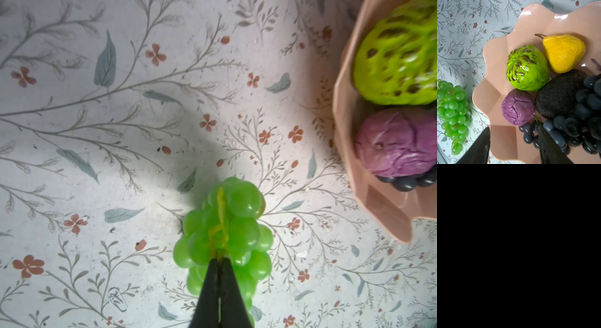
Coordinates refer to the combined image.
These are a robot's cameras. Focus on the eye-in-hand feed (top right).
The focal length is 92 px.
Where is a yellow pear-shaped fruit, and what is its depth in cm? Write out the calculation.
Location: (564, 52)
Opposite edges: (562, 35), (568, 71)
Apparent size = √((568 - 562)² + (71 - 35)²) = 36 px
Actual size ≈ 4.9 cm
Depth = focal length · actual size / apparent size = 92 · 4.9 / 36 = 12.5 cm
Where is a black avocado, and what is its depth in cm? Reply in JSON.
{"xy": [558, 92], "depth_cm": 13.2}
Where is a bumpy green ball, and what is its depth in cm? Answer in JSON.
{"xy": [527, 68], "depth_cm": 12.4}
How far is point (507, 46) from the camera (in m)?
0.183
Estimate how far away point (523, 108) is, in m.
0.140
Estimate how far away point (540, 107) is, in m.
0.143
